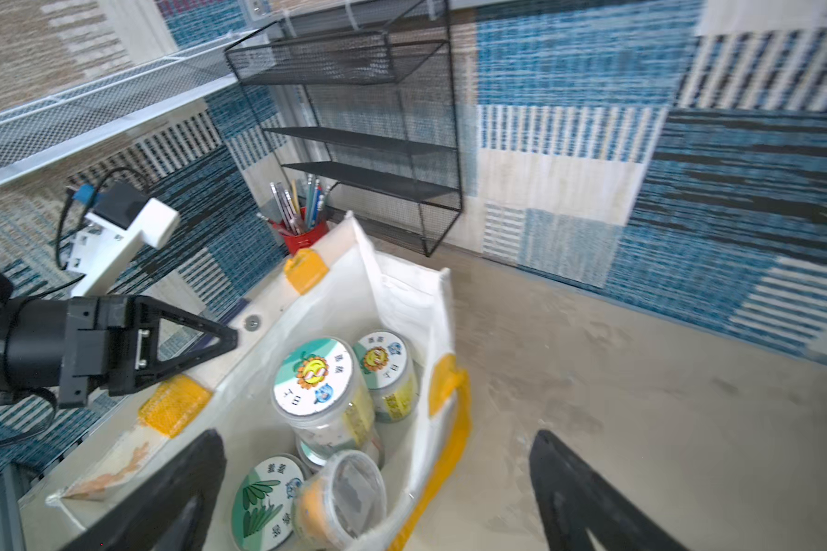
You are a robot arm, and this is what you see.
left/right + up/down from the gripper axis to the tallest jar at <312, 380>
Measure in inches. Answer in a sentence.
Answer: The gripper should go 2.4 inches left and 4.8 inches down.
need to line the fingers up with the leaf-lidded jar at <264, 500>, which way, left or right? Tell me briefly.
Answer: Left.
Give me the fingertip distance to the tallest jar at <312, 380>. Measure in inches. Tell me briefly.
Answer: Roughly 8.2 inches.
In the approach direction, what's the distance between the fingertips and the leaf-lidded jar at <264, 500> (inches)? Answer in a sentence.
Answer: The leaf-lidded jar at <264, 500> is 4.7 inches ahead.
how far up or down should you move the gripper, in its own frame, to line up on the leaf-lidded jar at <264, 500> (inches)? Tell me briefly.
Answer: 9.2 inches down in the tool frame.
